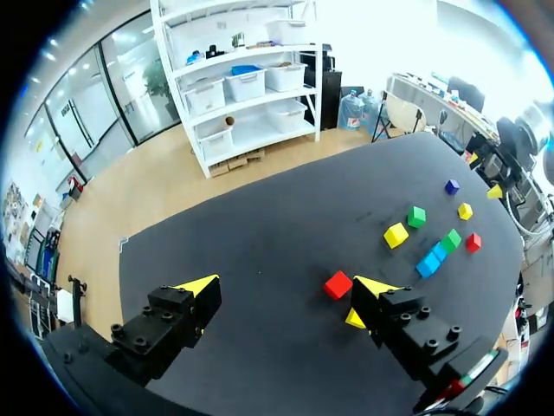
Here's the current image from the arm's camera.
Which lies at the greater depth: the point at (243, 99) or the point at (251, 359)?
The point at (243, 99).
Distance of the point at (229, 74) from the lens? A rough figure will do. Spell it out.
One hundred seventeen centimetres.
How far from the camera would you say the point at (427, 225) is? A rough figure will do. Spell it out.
Thirty-one centimetres.
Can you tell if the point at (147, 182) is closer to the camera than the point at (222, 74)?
No.
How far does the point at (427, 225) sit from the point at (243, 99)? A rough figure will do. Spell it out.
One hundred thirty-seven centimetres.
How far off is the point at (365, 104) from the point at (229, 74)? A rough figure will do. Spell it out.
One hundred forty-eight centimetres.
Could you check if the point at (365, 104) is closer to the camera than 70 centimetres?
No.
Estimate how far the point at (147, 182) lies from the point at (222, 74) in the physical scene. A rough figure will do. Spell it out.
One hundred thirty-nine centimetres.
